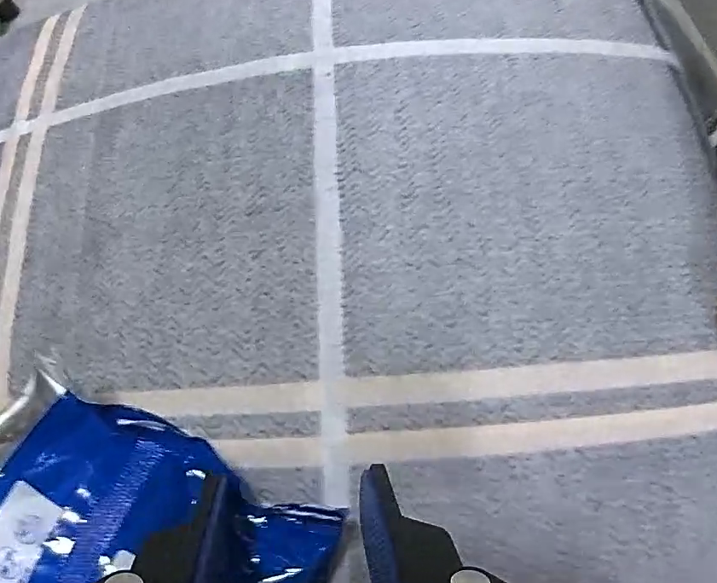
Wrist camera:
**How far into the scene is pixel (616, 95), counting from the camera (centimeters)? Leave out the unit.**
16.1

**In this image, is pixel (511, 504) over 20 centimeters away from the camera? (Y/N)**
N

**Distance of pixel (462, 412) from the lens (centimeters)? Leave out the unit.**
13.5

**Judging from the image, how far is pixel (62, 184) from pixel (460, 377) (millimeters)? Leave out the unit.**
154

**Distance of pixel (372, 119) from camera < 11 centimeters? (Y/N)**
N

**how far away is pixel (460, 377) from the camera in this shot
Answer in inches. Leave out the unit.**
5.4

